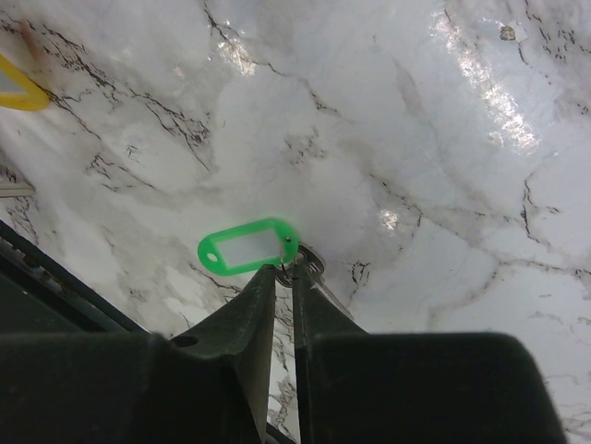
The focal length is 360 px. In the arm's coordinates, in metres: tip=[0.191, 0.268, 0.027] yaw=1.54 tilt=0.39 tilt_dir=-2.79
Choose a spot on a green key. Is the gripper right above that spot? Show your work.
Green key: at (247, 251)
Where the gripper would land: (288, 252)
Error right in the image ≈ -0.019 m
Error up in the image ≈ -0.001 m
Image right, in the arm's axes = (cos(yaw), sin(yaw)) = (cos(1.54), sin(1.54)) = (0.031, 1.000)
Image up, in the arm's axes = (-sin(yaw), cos(yaw)) = (-1.000, 0.031)
Move = error right * image right + error up * image up = -0.019 * (0.031, 1.000) + (-0.001) * (-1.000, 0.031) = (0.000, -0.019) m
Goal = tip + move = (0.191, 0.268) + (0.000, -0.019) = (0.191, 0.249) m
Distance to move = sqrt(0.000^2 + (-0.019)^2) = 0.019 m
Lined up (within 0.02 m)? 0.019 < 0.02, so yes
